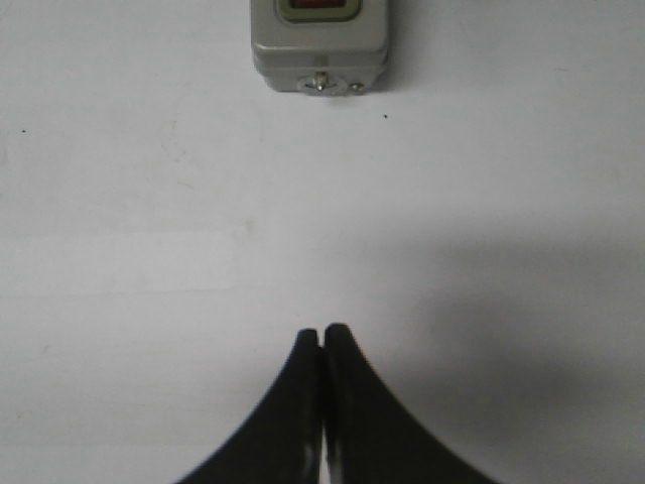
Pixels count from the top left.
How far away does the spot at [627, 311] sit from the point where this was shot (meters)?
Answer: 0.25
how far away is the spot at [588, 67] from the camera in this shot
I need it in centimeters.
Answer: 26
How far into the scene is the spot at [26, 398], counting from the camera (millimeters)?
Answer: 247
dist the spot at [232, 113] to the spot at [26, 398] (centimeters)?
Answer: 17
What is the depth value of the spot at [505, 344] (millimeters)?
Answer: 248
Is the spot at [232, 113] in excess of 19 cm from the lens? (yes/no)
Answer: Yes
